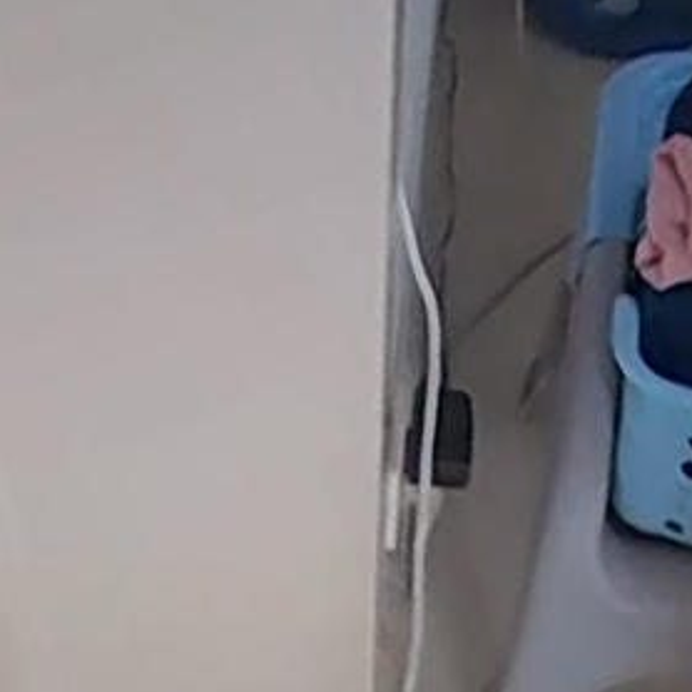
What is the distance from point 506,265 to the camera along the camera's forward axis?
1.728 metres

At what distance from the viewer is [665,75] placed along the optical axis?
125.7 cm

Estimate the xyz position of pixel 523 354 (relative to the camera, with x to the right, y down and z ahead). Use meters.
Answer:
(0.165, 0.009, 1.420)

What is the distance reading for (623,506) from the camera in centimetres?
106.6

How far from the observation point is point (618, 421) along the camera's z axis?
41.55 inches

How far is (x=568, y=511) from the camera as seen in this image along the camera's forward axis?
109.7 centimetres

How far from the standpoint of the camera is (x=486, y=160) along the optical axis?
163.6 cm

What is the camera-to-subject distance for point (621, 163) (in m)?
1.206

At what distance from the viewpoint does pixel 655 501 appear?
1046 mm

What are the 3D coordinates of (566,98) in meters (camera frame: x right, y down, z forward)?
(0.243, -0.274, 1.706)

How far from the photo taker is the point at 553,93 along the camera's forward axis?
1.687m

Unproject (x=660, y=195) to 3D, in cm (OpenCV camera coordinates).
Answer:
(19.6, -9.3, 95.9)
